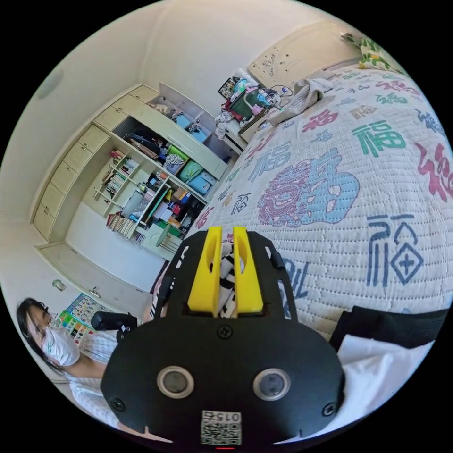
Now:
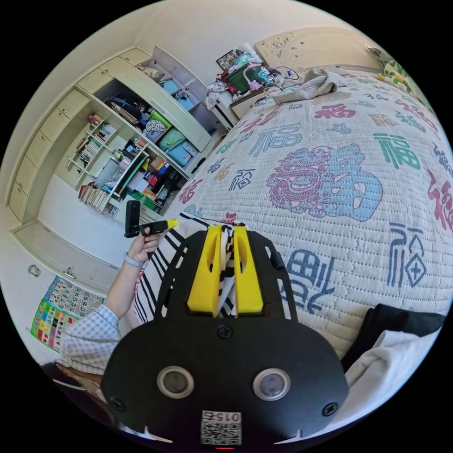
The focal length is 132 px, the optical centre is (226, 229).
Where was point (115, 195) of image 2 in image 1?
[141, 224]
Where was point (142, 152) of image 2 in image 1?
[165, 184]
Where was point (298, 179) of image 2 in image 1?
[281, 195]
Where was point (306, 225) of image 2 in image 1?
[284, 236]
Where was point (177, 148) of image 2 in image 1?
[196, 179]
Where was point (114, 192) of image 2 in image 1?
[140, 221]
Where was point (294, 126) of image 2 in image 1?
[285, 146]
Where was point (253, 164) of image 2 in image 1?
[250, 189]
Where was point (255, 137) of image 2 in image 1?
[254, 162]
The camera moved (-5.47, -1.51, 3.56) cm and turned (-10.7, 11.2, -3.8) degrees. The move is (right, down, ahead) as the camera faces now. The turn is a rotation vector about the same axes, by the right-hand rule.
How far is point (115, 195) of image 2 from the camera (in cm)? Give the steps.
Match in image 1: (141, 224)
Lens distortion: too large to triangulate
Depth ≈ 137.7 cm
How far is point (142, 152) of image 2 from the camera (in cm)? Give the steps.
Match in image 1: (165, 184)
Lens distortion: too large to triangulate
Depth ≈ 144.9 cm
